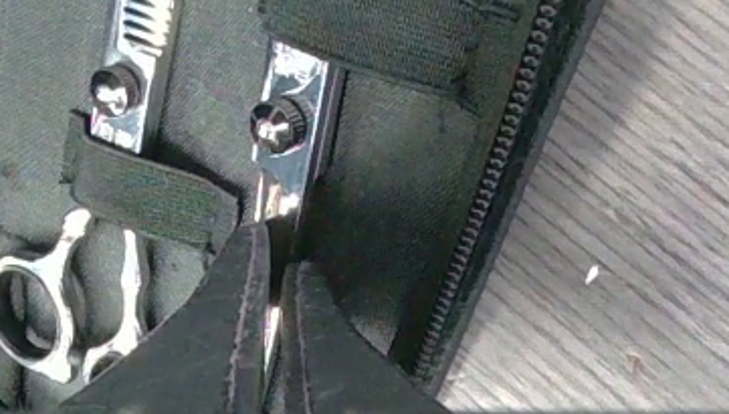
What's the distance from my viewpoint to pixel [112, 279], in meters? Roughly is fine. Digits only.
0.17
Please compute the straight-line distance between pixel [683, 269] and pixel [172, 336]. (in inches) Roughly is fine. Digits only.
3
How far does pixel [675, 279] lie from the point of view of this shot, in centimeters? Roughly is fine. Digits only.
13
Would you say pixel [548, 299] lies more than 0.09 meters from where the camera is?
Yes
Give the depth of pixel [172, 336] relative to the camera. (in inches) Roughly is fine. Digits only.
4
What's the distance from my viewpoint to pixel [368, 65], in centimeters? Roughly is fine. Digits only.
13
